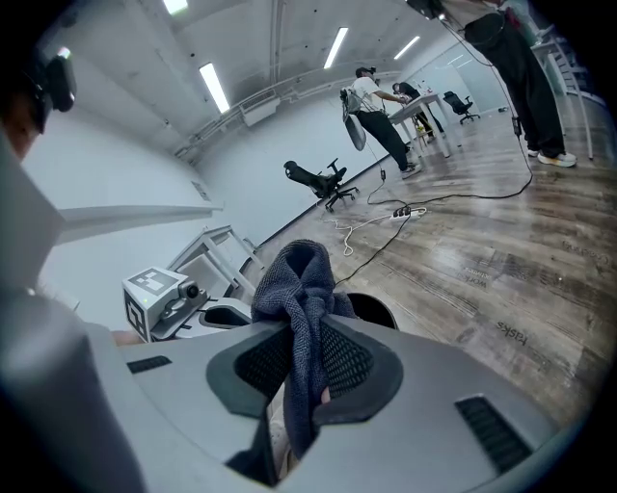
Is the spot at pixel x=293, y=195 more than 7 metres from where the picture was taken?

Nope

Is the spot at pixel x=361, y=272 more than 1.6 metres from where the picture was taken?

Nope

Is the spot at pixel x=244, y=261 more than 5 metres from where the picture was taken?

Nope

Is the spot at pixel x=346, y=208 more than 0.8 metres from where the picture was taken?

Yep

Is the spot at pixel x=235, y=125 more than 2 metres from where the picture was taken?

Yep

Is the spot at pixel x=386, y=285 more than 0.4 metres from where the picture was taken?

Yep

